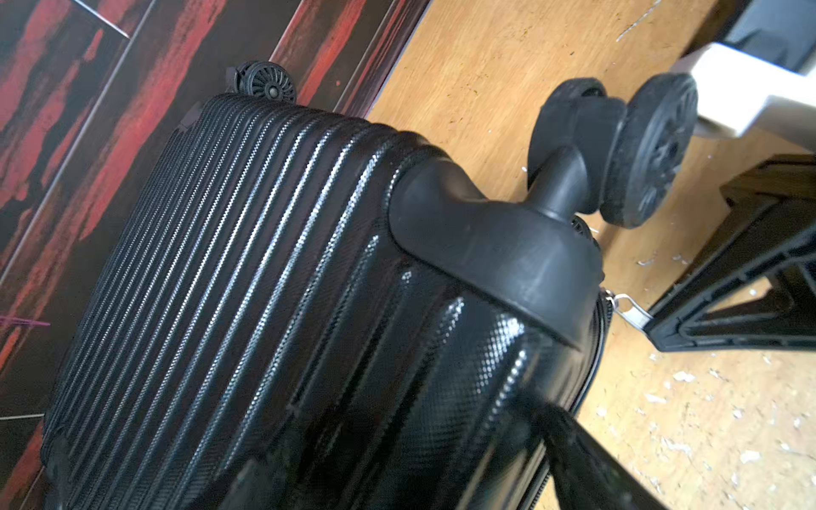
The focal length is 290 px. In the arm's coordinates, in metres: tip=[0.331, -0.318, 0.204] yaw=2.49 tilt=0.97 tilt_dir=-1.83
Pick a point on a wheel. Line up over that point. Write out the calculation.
Wheel: at (649, 150)
Going straight down, the gripper lands at: (411, 415)
Gap right in the image ≈ 0.080 m
Gap up in the image ≈ 0.063 m
Image right, in the arm's axes = (cos(yaw), sin(yaw)) = (cos(2.49), sin(2.49)) = (-0.795, 0.606)
Image up, in the arm's axes = (-sin(yaw), cos(yaw)) = (-0.606, -0.795)
Move = gap right × image right + gap up × image up = 0.080 × (-0.795, 0.606) + 0.063 × (-0.606, -0.795) = (-0.102, -0.002) m
Goal = tip + move = (0.331, -0.318) + (-0.102, -0.002) = (0.229, -0.320) m
Length of the move = √((-0.102)² + (-0.002)²) = 0.102 m
Lined up to begin with (within 0.02 m)? 0.102 ≥ 0.02, so no
